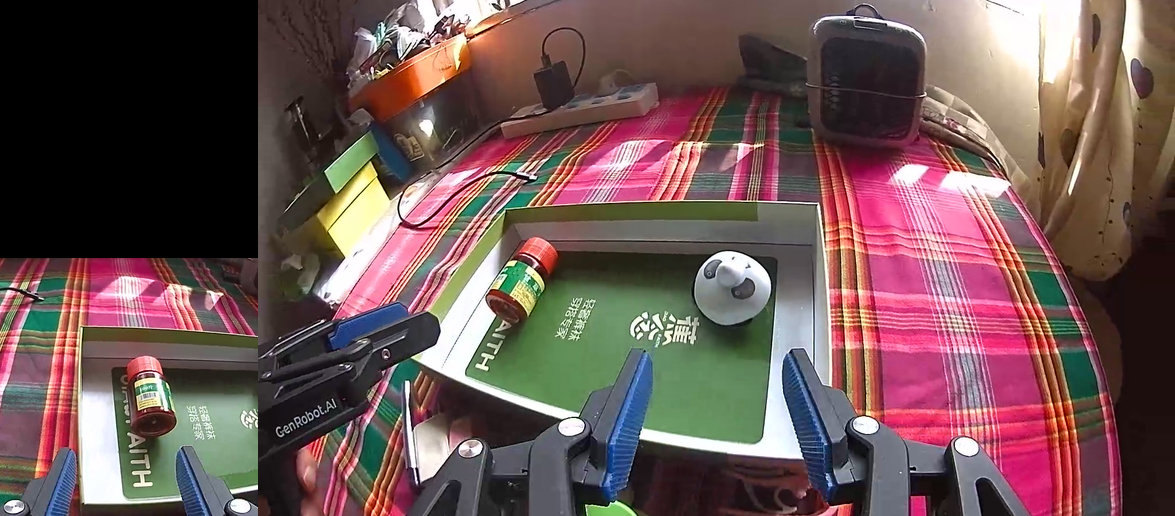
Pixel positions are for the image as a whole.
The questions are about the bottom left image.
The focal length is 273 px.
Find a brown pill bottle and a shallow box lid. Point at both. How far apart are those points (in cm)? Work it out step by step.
Brown pill bottle: at (151, 398), depth ≈ 18.2 cm
Shallow box lid: at (91, 420), depth ≈ 20.0 cm
Gap across the image ≈ 4.6 cm
Depth gap = 20.0 − 18.2 = 1.8 cm
Total distance = √(gap across the image² + depth gap²) = √(4.6² + 1.8²) = 4.9 cm
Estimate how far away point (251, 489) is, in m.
0.138
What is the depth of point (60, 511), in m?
0.087
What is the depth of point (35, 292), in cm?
31.1
